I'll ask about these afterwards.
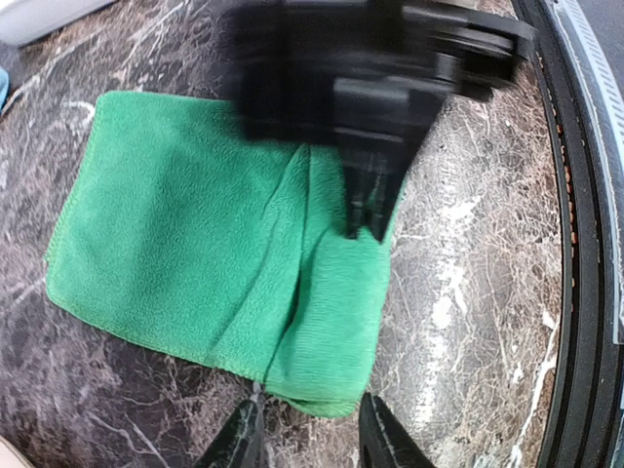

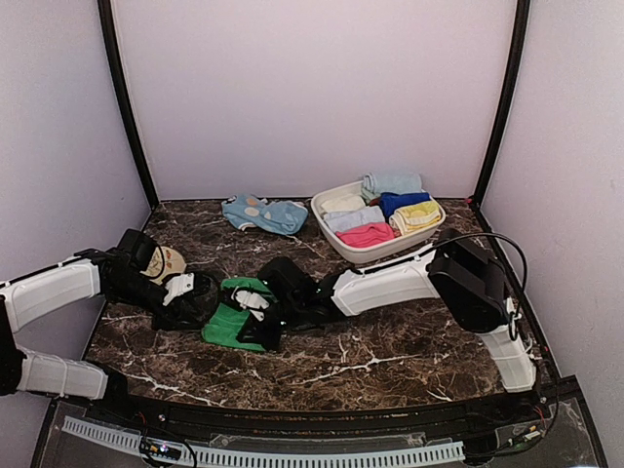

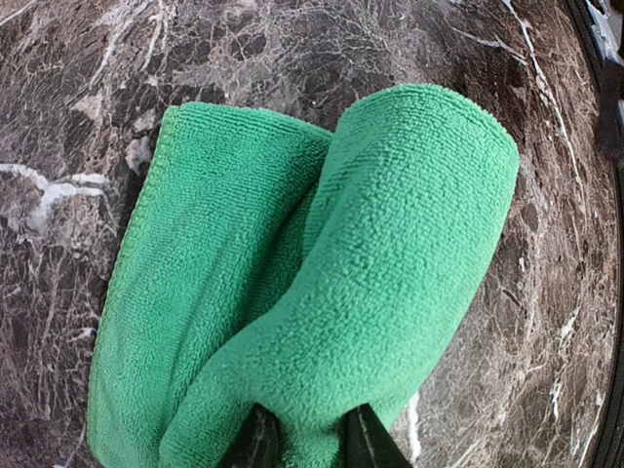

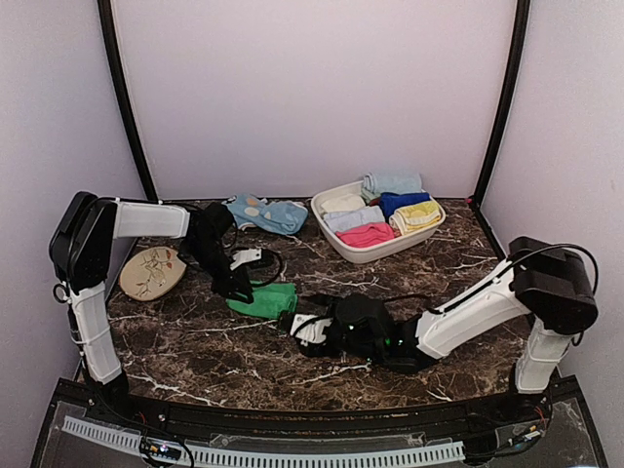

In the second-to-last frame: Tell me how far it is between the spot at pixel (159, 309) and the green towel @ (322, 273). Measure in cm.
The real-world distance between the spot at pixel (159, 309) and the green towel @ (322, 273) is approximately 6.0 centimeters.
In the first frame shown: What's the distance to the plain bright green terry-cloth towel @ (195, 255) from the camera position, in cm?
The plain bright green terry-cloth towel @ (195, 255) appears at a camera distance of 17.5 centimeters.
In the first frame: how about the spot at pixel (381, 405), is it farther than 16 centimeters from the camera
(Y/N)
N.
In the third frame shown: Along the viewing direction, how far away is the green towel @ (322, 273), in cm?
The picture puts the green towel @ (322, 273) at a depth of 7.6 centimeters.
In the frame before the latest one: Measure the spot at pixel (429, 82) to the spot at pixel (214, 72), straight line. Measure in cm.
The estimated distance from the spot at pixel (214, 72) to the spot at pixel (429, 82) is 10.8 centimeters.
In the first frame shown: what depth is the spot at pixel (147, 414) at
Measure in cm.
The picture puts the spot at pixel (147, 414) at a depth of 16.4 centimeters.
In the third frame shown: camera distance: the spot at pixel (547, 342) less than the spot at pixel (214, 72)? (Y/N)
N.
